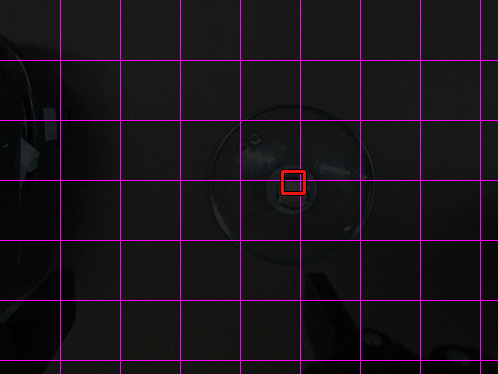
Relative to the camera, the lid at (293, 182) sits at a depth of 0.53 m.
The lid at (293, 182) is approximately 0.24 m in width.
